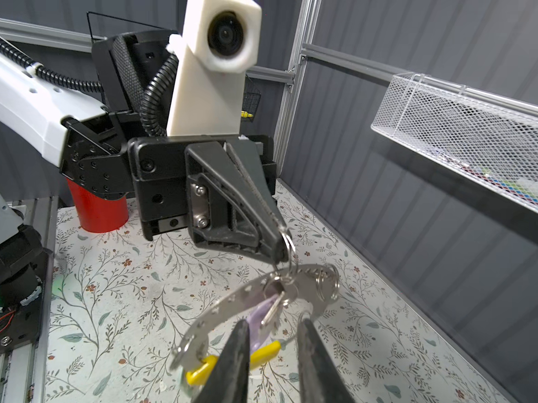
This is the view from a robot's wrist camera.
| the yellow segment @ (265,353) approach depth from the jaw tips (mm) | 23 |
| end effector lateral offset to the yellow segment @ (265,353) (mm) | 4 left |
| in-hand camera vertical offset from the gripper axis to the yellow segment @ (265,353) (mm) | 50 down |
